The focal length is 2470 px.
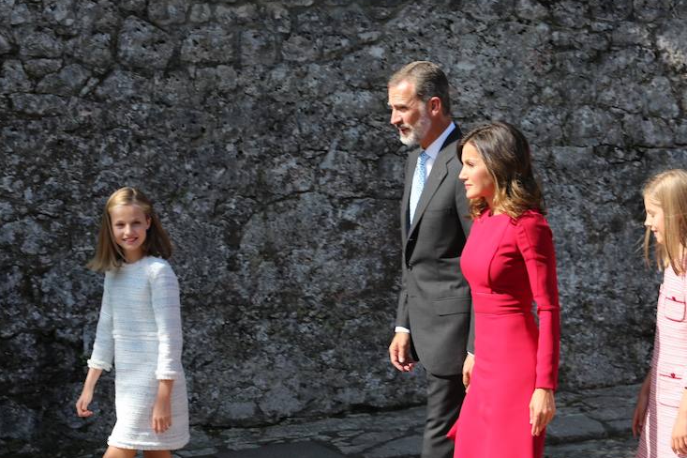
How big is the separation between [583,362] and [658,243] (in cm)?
553

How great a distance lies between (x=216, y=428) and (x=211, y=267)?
788 mm

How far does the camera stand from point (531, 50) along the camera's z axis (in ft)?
43.0

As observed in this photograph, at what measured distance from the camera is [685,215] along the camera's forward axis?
756 cm

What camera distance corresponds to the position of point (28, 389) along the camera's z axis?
11486 mm

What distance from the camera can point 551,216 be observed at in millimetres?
13151

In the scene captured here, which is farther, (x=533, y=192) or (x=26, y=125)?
(x=26, y=125)

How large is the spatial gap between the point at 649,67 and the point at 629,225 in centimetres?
88

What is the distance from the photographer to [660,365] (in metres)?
7.68

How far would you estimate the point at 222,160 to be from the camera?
39.7 feet

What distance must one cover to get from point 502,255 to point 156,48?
480 cm

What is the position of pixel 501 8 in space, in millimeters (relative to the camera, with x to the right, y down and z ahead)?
(837, -1161, 13037)

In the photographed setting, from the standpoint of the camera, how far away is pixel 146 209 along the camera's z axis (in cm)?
864

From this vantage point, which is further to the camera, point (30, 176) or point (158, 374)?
point (30, 176)

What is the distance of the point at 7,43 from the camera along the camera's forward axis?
1145 cm

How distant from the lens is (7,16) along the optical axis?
11443mm

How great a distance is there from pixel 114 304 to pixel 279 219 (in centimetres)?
372

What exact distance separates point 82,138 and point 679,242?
4701 millimetres

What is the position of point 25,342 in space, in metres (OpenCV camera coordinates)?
(-1.47, 0.52, 11.47)

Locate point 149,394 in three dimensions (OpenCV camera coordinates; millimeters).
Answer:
(-666, 568, 8498)
